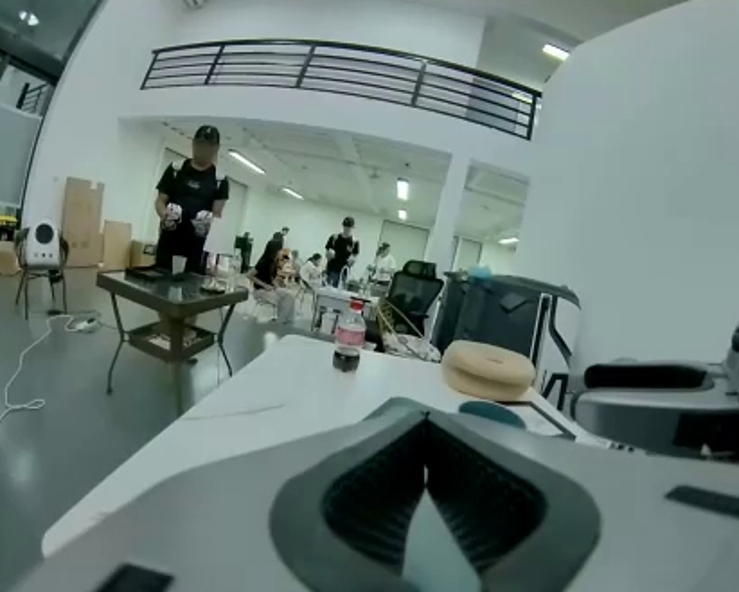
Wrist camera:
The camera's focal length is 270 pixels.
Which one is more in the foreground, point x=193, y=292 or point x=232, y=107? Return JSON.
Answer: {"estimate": "point x=193, y=292"}
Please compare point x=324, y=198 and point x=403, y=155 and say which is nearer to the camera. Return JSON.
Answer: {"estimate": "point x=403, y=155"}
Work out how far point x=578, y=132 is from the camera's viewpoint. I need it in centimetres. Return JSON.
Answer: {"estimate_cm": 168}
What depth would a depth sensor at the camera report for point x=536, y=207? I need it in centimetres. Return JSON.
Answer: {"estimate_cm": 235}
